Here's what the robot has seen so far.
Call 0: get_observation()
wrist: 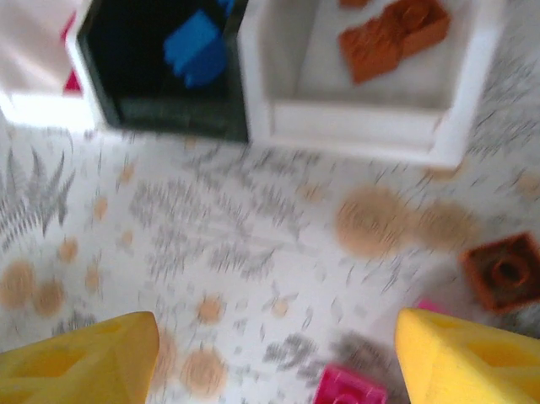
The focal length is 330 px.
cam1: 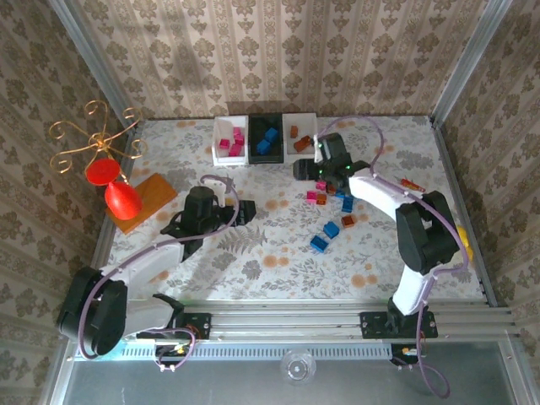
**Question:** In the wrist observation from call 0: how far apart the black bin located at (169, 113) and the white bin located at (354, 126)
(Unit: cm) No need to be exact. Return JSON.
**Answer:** {"estimate_cm": 12}

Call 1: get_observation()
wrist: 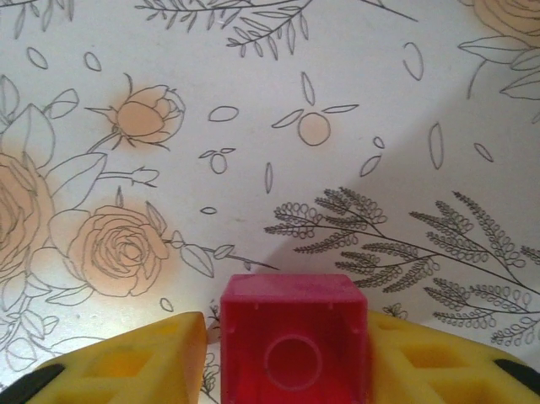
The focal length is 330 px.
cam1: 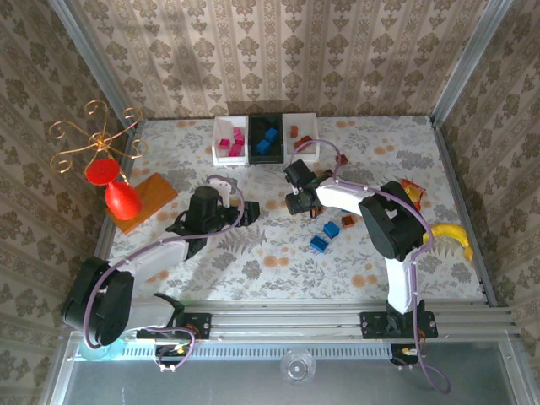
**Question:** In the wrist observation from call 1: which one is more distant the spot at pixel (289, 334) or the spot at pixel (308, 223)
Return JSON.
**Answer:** {"estimate": "spot at pixel (308, 223)"}

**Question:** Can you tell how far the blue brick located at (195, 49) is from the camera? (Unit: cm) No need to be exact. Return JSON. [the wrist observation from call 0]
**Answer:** {"estimate_cm": 24}

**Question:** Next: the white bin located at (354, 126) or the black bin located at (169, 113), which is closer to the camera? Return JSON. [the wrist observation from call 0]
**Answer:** {"estimate": "white bin"}

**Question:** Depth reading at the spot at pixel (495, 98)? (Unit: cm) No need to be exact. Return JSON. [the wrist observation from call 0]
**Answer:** {"estimate_cm": 20}

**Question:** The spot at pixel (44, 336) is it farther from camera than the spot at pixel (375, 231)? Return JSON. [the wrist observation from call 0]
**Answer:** {"estimate": true}

